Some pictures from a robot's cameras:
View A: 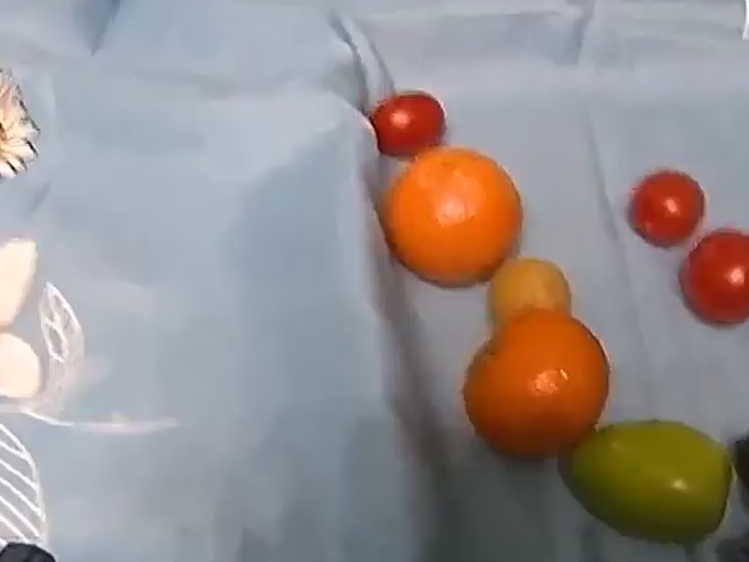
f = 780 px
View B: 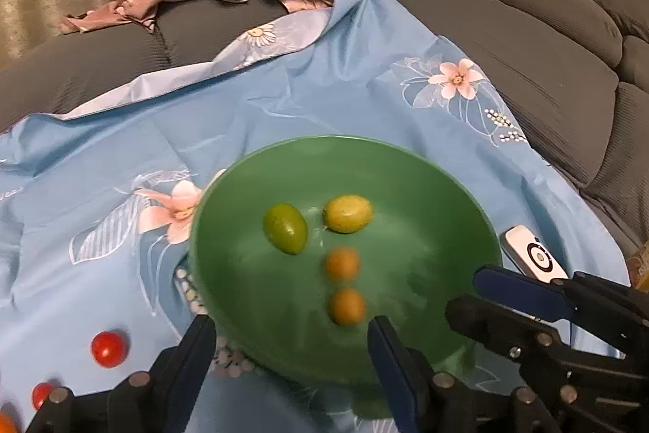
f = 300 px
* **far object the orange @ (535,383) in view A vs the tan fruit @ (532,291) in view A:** the tan fruit
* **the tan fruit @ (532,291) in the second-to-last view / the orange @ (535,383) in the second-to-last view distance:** 4.2cm
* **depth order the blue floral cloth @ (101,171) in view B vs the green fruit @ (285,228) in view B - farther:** the blue floral cloth
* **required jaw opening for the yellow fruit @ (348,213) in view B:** 4.6cm
